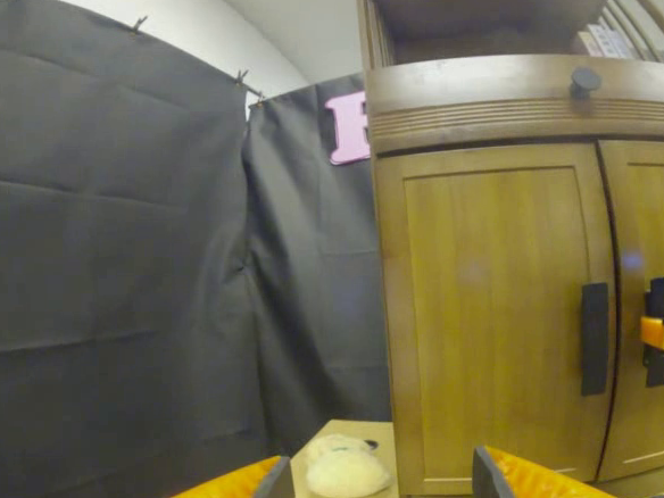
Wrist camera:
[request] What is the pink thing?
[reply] A partly hidden letter shape
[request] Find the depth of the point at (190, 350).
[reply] 110.0 centimetres.
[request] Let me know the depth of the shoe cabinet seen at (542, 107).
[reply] 37.6 centimetres.
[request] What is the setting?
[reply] It is an indoor space with a wooden cabinet beside hanging dark curtains.
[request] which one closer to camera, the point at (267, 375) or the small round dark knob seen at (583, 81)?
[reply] The small round dark knob seen at (583, 81).
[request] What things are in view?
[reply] Wooden cabinet, dark curtains, pink letter, pale plush-looking object, orange-and-grey gripper fingers
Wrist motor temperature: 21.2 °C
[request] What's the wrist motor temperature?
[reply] 21.2 °C
